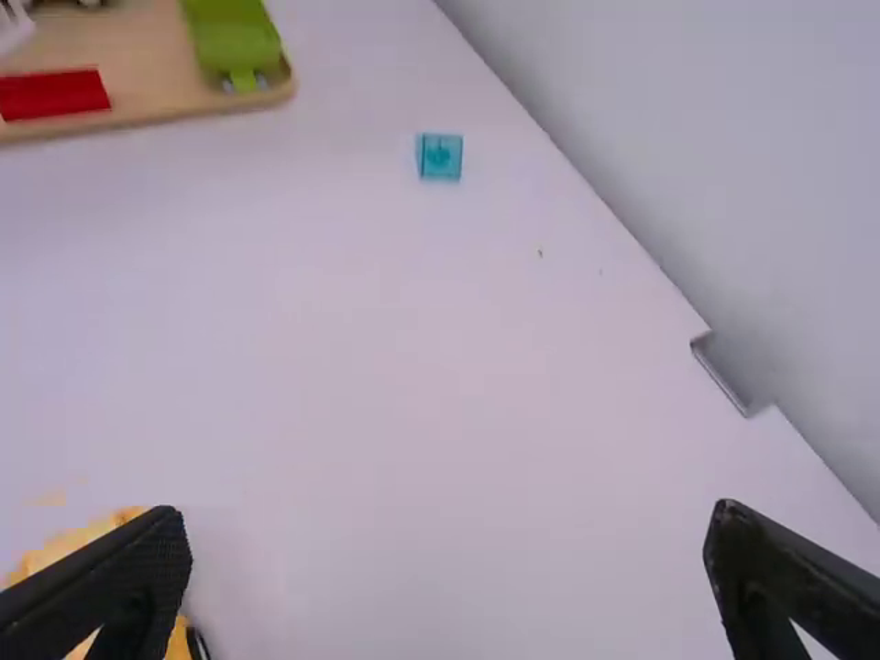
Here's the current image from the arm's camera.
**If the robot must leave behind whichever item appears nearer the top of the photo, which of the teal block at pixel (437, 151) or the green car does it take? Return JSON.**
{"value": "the teal block"}

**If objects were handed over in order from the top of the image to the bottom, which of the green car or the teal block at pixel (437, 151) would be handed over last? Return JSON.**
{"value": "the teal block"}

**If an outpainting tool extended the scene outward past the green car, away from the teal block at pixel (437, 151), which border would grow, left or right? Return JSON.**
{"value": "left"}

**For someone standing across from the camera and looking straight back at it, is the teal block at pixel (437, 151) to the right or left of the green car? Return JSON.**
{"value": "left"}

